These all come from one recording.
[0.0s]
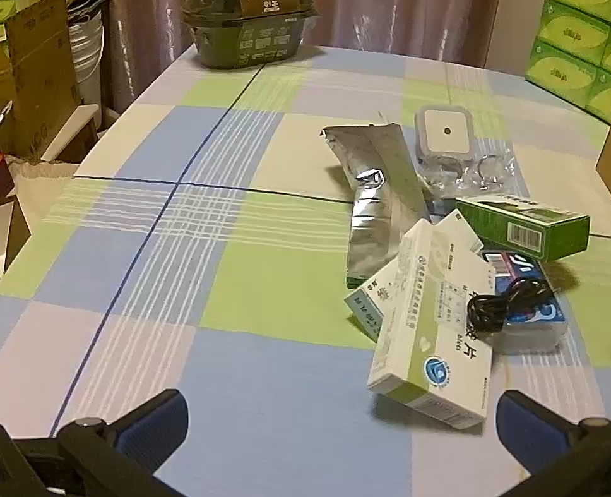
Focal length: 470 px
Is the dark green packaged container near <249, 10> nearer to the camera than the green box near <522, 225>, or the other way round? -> green box
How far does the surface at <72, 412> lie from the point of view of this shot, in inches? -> 10.5
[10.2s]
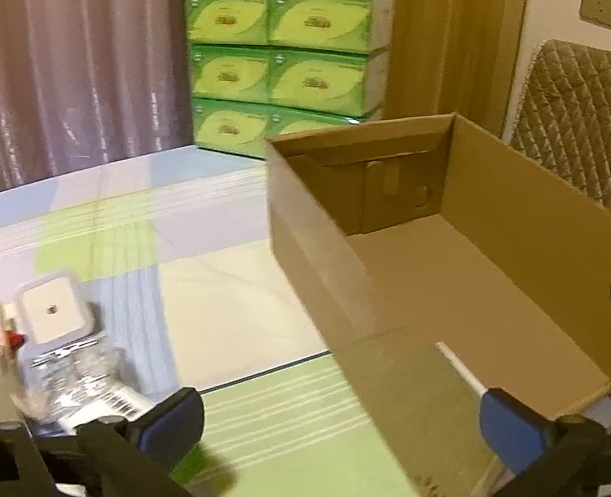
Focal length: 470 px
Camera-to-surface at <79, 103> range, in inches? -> 53.3
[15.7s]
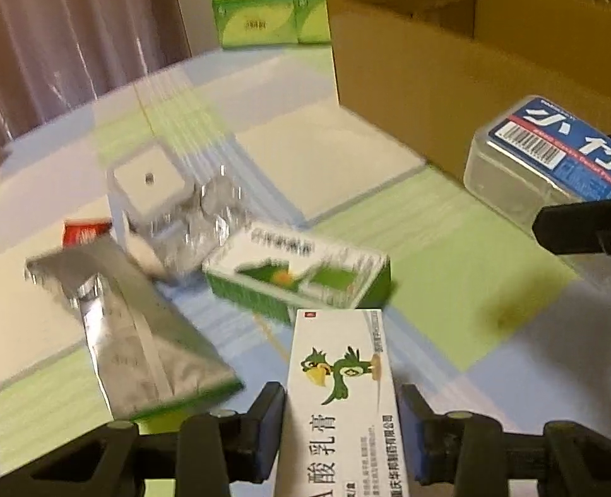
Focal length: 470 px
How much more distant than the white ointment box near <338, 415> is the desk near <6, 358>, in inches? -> 6.8
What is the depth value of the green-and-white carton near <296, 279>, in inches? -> 11.5
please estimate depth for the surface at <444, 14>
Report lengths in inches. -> 19.2
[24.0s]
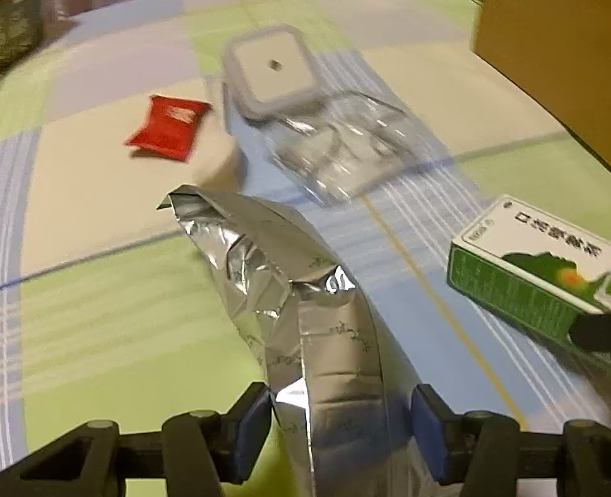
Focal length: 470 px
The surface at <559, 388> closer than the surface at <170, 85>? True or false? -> true
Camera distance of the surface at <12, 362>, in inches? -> 8.3
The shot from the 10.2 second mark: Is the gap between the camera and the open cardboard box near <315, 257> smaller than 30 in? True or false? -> true
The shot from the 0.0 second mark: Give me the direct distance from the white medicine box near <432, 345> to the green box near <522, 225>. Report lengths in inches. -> 5.8
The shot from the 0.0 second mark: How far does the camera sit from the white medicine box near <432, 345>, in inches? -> 10.2
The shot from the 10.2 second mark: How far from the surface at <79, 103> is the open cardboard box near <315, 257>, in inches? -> 52.7
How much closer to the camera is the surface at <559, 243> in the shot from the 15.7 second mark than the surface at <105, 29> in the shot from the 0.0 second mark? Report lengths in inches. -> 52.3
